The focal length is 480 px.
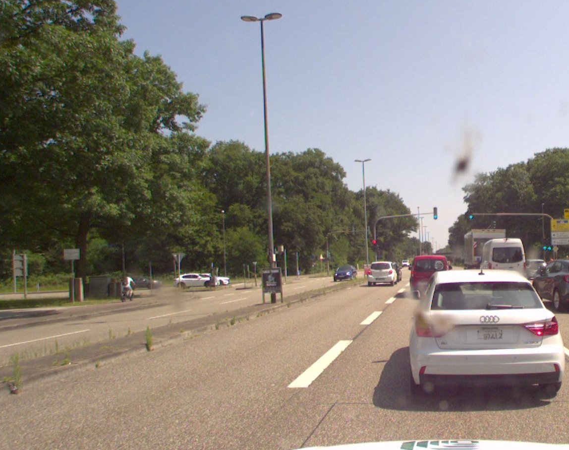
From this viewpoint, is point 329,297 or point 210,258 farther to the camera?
point 210,258

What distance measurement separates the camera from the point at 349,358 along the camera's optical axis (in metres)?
7.49

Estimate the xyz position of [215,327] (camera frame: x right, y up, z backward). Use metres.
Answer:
(-1.40, -2.34, -11.82)

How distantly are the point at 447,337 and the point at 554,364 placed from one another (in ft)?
3.59

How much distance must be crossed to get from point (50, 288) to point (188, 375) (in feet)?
254

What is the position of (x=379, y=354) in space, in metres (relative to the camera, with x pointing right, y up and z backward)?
(1.54, -2.07, -7.58)

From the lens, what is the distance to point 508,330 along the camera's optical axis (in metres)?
4.43

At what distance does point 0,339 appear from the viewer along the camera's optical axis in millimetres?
16069

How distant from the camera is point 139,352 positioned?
9248 mm

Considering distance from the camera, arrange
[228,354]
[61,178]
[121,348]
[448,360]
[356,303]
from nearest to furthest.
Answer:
[448,360] < [228,354] < [121,348] < [356,303] < [61,178]

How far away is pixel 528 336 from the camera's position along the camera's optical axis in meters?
4.39

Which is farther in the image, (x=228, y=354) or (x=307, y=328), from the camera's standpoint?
(x=307, y=328)

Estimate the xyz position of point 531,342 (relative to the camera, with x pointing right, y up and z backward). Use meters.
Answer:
(2.46, -1.16, -4.32)

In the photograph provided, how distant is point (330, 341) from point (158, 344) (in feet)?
10.1

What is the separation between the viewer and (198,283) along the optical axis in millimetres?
56935

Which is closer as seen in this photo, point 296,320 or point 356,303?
point 296,320

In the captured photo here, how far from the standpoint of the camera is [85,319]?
72.2 feet

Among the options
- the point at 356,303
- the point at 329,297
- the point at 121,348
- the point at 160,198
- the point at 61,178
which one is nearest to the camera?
the point at 121,348

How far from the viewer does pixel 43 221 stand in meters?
44.1

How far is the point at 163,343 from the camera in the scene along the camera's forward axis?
9.88 metres

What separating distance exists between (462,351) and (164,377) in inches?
172

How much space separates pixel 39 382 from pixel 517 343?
597 cm

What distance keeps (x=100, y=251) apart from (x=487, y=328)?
87161 mm
